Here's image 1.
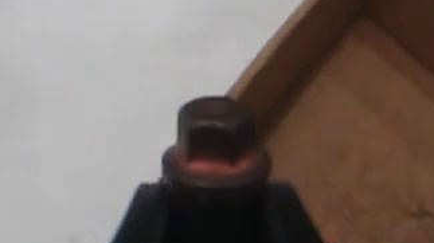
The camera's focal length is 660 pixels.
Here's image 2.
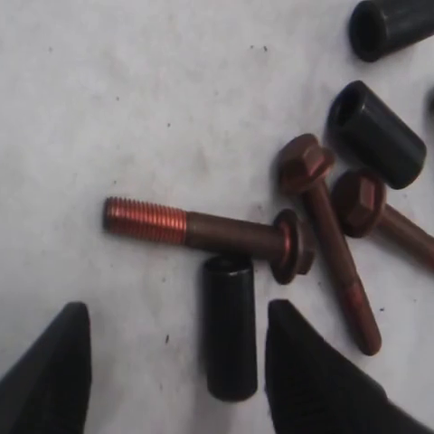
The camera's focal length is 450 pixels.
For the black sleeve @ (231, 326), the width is 0.7 inches.
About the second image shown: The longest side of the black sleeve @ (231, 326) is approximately 1.6 inches.
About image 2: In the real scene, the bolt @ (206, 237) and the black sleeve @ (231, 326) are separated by 1.0 inches, point to point.
